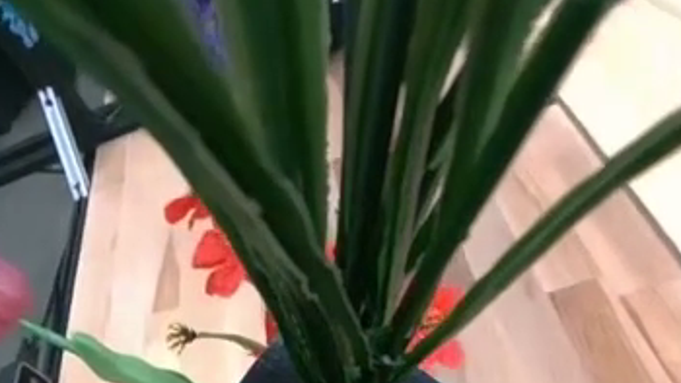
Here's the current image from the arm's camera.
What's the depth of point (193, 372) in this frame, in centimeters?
54.1 cm.

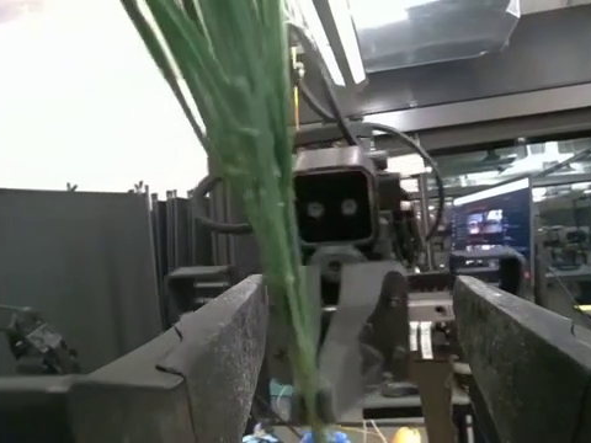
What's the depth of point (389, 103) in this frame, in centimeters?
342.9 cm.

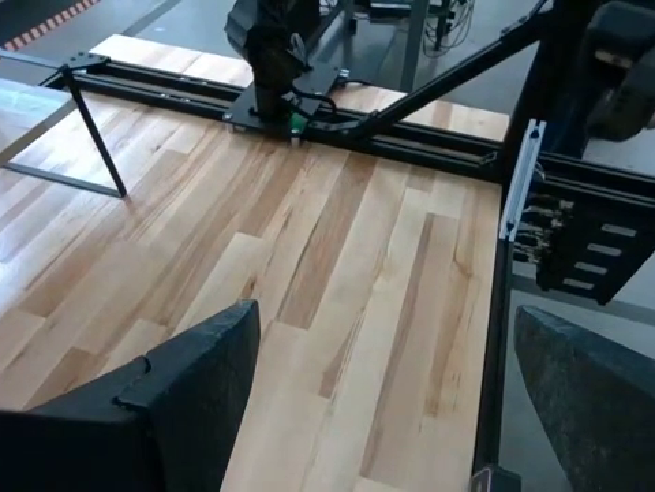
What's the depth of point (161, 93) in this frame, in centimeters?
73.1 cm.

